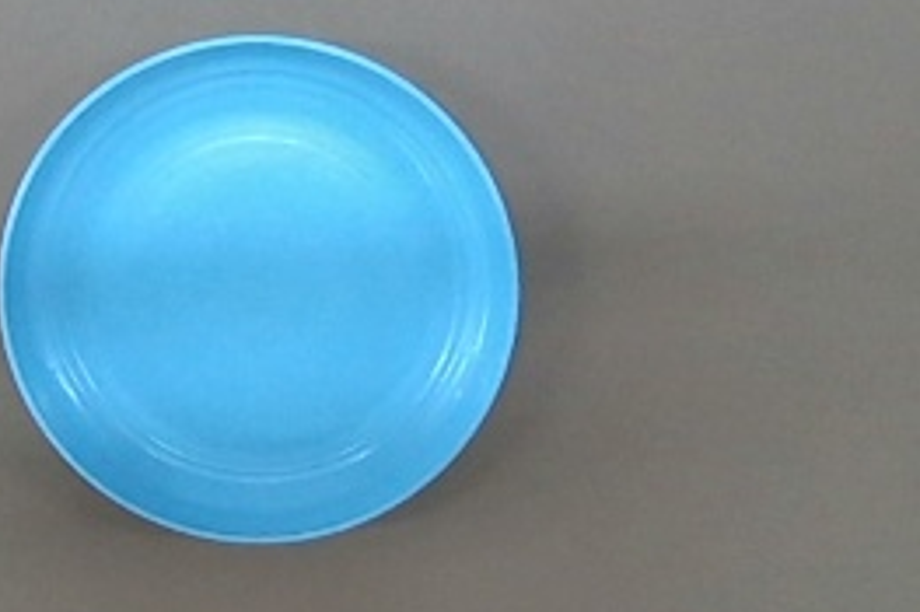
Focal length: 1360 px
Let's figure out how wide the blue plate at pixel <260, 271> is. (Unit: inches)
7.7 in.
